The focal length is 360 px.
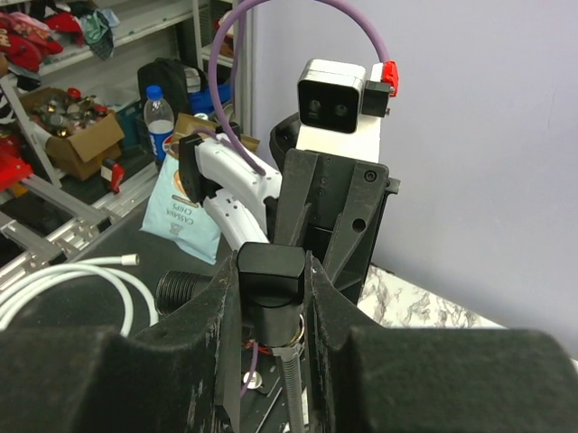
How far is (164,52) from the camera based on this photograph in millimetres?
2555

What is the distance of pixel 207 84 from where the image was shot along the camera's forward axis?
7.665 ft

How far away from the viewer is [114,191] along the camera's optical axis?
2.837 feet

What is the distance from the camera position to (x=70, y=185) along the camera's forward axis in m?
1.928

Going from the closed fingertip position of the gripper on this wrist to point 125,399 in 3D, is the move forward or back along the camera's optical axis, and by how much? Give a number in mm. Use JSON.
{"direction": "back", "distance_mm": 105}

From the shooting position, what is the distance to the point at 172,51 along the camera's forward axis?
2609 millimetres

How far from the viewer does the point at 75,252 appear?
0.738 metres

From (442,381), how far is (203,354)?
0.159ft

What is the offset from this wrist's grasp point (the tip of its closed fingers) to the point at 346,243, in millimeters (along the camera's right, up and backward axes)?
(38, 5, -61)

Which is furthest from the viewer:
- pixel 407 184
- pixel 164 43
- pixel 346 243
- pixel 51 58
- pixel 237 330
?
pixel 164 43

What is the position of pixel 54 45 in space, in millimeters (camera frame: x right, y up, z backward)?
(-1074, 785, -1589)

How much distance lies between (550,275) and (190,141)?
0.646 meters

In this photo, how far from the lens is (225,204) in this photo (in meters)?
0.559

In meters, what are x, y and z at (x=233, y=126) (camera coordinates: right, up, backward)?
(-0.090, 0.143, -0.551)

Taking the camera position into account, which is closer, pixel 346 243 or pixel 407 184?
pixel 346 243

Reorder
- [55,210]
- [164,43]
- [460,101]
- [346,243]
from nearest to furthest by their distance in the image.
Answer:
[346,243] < [460,101] < [55,210] < [164,43]

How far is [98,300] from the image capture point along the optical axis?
667mm

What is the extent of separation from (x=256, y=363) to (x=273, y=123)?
453 millimetres

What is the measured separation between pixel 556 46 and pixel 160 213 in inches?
27.94

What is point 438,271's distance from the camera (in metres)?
0.737

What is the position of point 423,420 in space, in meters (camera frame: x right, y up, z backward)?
(0.011, -0.017, -0.029)

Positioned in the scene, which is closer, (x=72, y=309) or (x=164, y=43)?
(x=72, y=309)

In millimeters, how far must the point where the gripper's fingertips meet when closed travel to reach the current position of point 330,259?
62

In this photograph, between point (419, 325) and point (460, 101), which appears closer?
point (460, 101)

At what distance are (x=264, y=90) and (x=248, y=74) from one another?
0.043 meters

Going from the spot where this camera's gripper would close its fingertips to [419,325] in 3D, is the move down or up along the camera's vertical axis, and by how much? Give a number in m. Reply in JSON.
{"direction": "down", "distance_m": 0.189}

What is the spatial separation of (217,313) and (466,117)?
21.74 inches
